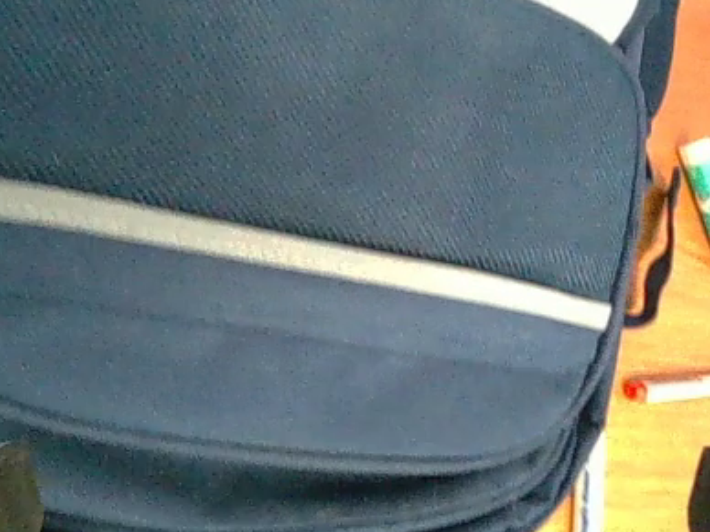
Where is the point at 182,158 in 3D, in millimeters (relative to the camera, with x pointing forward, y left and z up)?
(190, 46, 29)

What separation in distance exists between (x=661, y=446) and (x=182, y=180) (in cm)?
30.9

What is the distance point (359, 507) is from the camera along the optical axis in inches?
8.87

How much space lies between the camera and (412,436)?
8.89 inches

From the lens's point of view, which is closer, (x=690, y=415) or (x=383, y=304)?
(x=383, y=304)

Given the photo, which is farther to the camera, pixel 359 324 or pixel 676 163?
pixel 676 163

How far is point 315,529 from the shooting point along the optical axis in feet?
0.725

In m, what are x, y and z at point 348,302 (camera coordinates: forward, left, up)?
(0.213, 0.002, -0.011)

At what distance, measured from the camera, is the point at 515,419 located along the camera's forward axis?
24.4 cm

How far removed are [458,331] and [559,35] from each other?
4.34 inches

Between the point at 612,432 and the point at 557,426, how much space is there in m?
0.130

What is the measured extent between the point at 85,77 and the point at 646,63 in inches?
9.83

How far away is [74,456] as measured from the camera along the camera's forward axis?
187 mm

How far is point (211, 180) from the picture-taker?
7.61 inches

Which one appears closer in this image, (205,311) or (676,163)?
(205,311)

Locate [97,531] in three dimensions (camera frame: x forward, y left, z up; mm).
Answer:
(195, 69, -71)

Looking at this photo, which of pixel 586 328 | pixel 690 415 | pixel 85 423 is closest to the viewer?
pixel 85 423

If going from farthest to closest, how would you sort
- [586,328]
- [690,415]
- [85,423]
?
[690,415] → [586,328] → [85,423]

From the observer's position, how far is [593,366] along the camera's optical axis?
0.259 m

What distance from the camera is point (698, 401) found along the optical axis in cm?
40.3

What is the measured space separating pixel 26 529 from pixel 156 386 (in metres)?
0.092

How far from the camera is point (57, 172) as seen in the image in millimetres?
175

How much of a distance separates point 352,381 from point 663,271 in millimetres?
228
